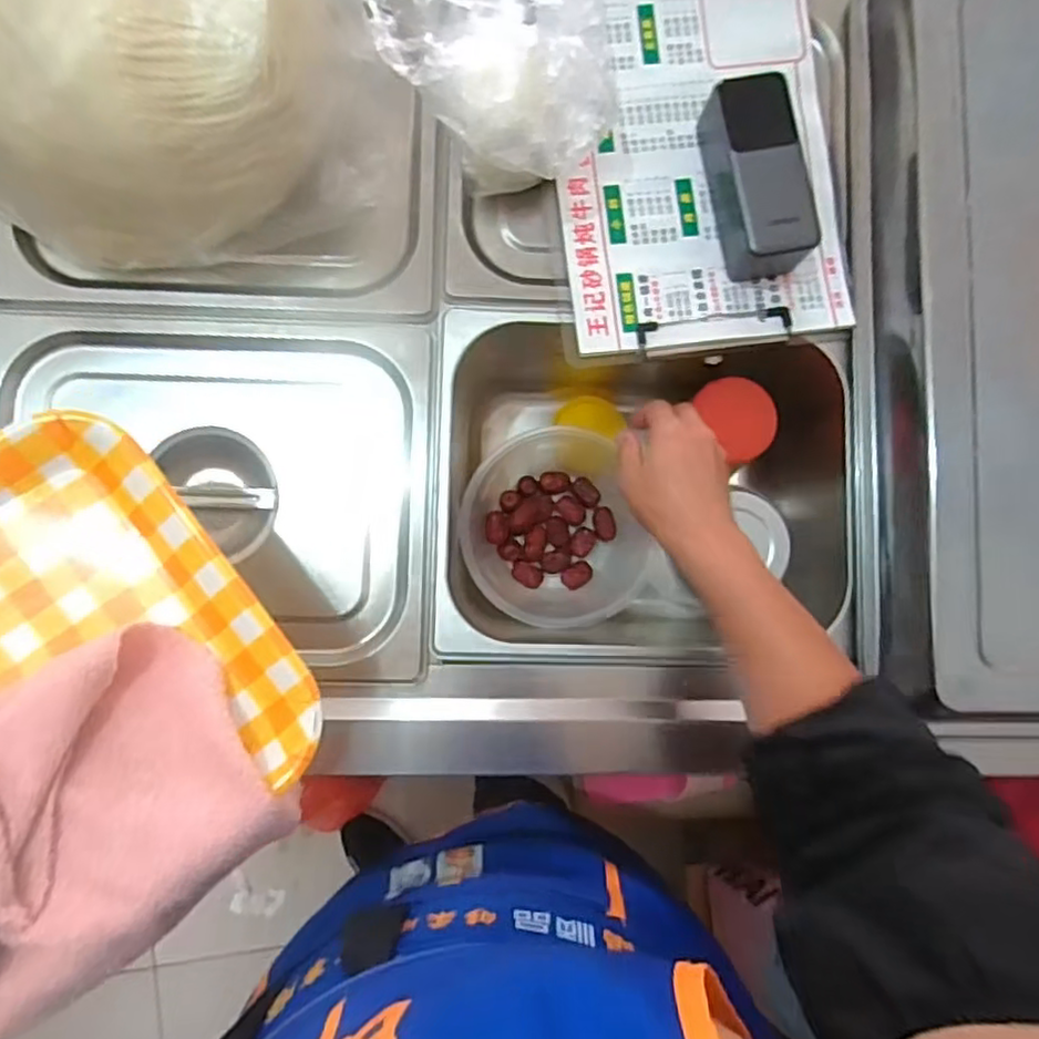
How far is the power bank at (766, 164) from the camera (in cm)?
52.6
